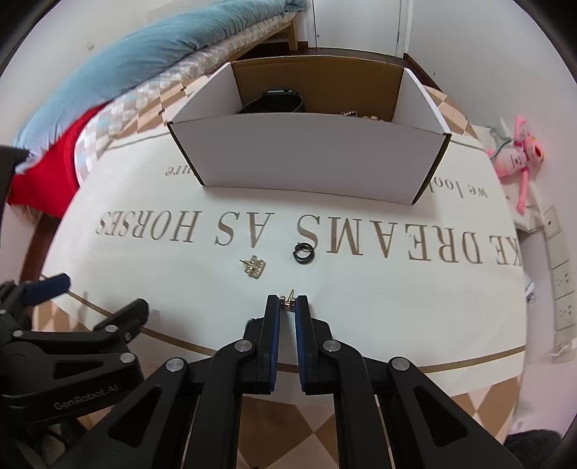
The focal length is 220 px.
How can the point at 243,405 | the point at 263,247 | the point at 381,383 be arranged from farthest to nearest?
the point at 263,247
the point at 243,405
the point at 381,383

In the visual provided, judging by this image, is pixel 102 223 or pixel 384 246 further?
pixel 102 223

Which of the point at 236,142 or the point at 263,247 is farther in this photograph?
the point at 263,247

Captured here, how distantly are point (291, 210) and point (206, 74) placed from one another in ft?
2.041

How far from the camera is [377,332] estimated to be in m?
0.118

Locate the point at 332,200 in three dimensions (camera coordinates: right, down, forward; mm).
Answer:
(35, -34, 161)

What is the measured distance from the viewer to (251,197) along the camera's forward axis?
0.170 m

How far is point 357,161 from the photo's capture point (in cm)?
12.7

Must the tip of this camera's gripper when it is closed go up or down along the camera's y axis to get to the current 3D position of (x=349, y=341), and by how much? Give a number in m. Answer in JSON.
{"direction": "down", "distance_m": 0.020}

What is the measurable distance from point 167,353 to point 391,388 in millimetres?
137

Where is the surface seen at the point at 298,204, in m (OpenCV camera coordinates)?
(0.009, -0.031, 0.162)

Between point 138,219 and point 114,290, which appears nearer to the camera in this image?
point 114,290

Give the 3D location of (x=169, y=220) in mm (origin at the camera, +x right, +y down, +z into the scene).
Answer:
(-100, -22, 171)

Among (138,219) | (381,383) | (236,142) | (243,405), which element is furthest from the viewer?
(138,219)

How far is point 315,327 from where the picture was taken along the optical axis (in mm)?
95

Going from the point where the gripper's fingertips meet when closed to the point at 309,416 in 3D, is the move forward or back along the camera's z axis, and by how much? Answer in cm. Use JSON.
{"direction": "back", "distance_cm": 2.9}

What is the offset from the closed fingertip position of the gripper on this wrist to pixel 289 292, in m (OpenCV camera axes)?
(0.001, -0.008, 0.006)

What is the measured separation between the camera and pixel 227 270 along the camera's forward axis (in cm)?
14.5

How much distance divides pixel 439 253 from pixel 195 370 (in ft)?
0.538

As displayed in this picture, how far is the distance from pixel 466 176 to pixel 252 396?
0.261 m

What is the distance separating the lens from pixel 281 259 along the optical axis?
0.476 ft

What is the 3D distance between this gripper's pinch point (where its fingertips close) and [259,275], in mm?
28

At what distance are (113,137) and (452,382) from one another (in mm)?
580

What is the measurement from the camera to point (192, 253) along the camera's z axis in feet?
0.505

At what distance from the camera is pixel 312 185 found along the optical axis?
15.8cm

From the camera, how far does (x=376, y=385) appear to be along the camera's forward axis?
0.207 ft

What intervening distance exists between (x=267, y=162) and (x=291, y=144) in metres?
0.025
